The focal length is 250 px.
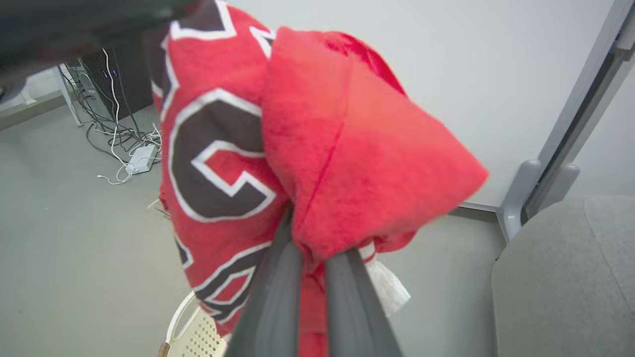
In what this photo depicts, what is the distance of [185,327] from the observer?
0.408 meters

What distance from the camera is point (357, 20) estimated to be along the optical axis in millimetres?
503

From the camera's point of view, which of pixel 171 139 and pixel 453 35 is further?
pixel 453 35

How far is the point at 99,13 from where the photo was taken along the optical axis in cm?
6.5

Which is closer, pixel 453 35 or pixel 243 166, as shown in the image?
pixel 243 166

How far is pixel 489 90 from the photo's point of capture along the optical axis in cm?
49.7

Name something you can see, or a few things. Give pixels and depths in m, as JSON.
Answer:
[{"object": "seat", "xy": [560, 277], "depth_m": 0.279}]

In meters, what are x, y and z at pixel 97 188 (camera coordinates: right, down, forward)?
(-0.915, 0.049, 0.993)

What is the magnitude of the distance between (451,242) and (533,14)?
0.541m

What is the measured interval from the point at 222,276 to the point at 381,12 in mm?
561

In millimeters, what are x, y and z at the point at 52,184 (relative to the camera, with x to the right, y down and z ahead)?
(-1197, 35, 1051)

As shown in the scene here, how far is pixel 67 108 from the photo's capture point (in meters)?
1.865

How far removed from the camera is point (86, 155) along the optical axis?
1.229 metres

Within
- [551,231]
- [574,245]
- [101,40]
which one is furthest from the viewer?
[551,231]

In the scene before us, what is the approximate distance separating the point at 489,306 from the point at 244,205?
2.210 ft

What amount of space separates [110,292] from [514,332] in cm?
88.3

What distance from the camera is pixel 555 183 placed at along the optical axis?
55.8 centimetres

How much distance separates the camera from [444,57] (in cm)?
49.0
